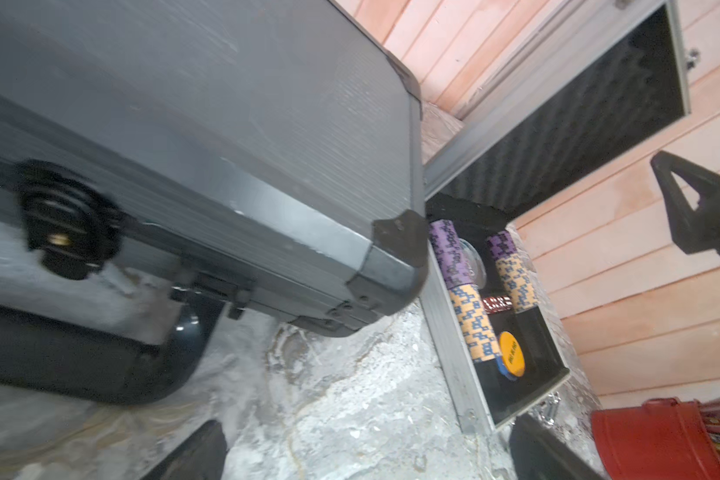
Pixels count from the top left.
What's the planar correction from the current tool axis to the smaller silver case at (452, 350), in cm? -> 7.6 right, 10.0 down
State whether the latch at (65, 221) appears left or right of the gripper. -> left
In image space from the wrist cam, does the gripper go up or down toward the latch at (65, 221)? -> up
